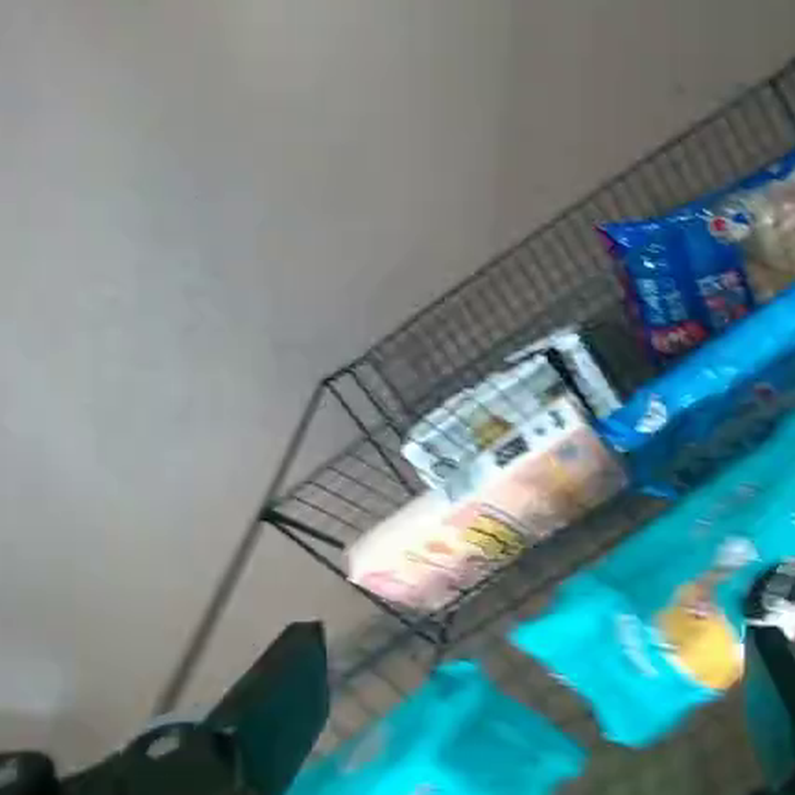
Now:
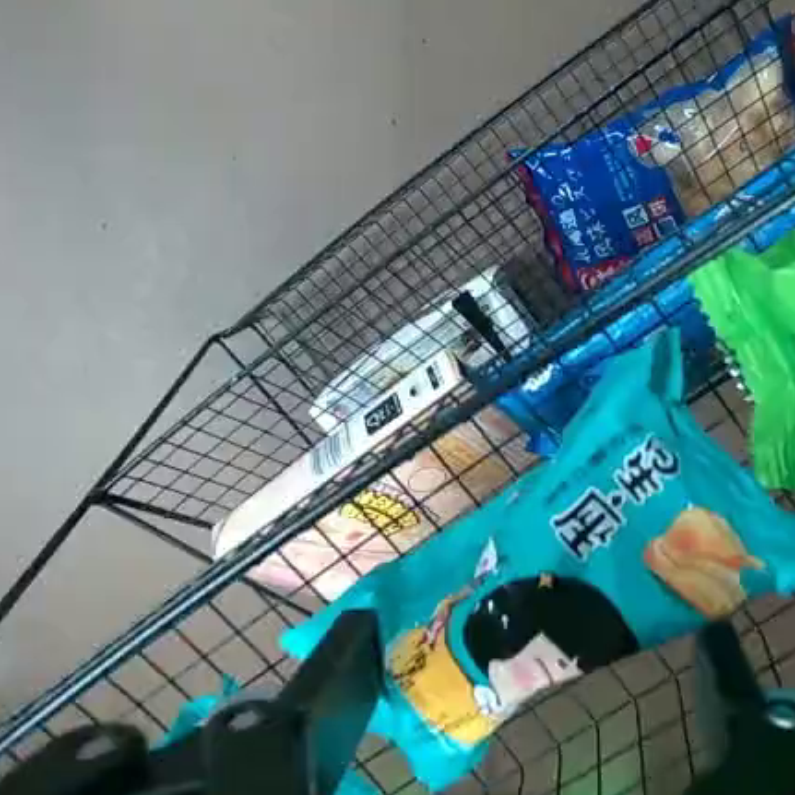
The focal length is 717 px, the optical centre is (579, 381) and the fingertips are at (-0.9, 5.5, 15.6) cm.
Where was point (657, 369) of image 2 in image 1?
out of view
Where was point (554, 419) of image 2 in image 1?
[660, 457]
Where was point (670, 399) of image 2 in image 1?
out of view
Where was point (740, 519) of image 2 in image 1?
out of view
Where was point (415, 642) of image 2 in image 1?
[682, 618]
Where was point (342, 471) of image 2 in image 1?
[474, 498]
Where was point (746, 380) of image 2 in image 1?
out of view
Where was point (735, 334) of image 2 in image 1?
out of view
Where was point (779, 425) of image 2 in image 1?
out of view
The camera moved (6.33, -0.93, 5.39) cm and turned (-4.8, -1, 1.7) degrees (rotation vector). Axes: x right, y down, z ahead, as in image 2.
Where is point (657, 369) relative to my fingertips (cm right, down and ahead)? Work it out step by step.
In image 1: out of view, so can't triangulate
Depth by eye ≈ 14.3 cm
Right of the camera = (x − centre x) × depth ÷ focal length = (657 − 579) × 14.3 ÷ 717 = 1.6 cm
Down from the camera = (y − centre y) × depth ÷ focal length = (369 − 381) × 14.3 ÷ 717 = -0.2 cm
From the fingertips = (right, down, depth) − fingertips = (1.6, -0.2, 14.3) − (-0.9, 5.5, 15.6) = (2.5, -5.7, -1.3) cm
Between the fingers? no
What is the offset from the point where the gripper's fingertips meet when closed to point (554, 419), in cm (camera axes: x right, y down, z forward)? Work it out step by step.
In image 1: (660, 457)
Lens distortion: small
Corrected for the turn = (660, 457) rotated by (4.8, 1, -1.7) degrees = (674, 394)
Disparity in x = 674 − 554 = 120 px
Pixels from centre = 674 − 579 = 95 px
Depth = (focal length × move right − pixels from centre × move ahead) ÷ disparity = (717 × 6.33 − 95 × 5.39) ÷ 120 = (4538.61 − 512.05) ÷ 120 = 4026.56 ÷ 120 = 33.6 cm
Right of the camera = (x − centre x) × depth ÷ focal length = (554 − 579) × 33.6 ÷ 717 = -1.2 cm
Down from the camera = (y − centre y) × depth ÷ focal length = (419 − 381) × 33.6 ÷ 717 = 1.8 cm
From the fingertips = (right, down, depth) − fingertips = (-1.2, 1.8, 33.6) − (-0.9, 5.5, 15.6) = (-0.3, -3.7, 18.0) cm
Between the fingers? no
